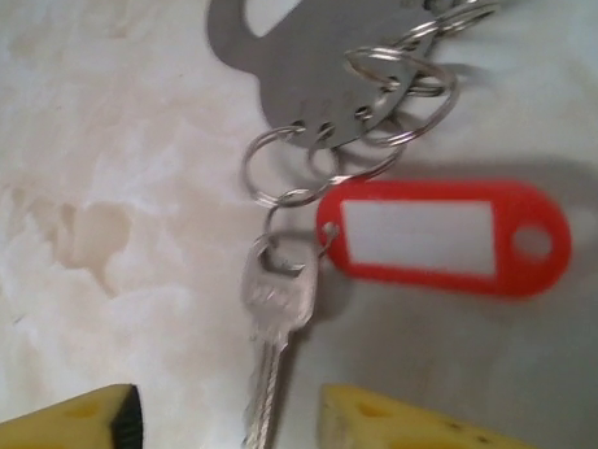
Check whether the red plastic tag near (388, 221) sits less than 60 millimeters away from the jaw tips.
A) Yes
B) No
A)
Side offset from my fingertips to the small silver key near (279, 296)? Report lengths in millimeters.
right: 12 millimeters
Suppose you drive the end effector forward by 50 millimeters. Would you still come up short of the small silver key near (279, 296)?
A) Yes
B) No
B)
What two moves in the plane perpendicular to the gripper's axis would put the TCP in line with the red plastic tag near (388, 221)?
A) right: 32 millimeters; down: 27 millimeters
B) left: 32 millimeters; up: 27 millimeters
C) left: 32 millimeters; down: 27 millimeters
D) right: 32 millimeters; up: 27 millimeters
D)
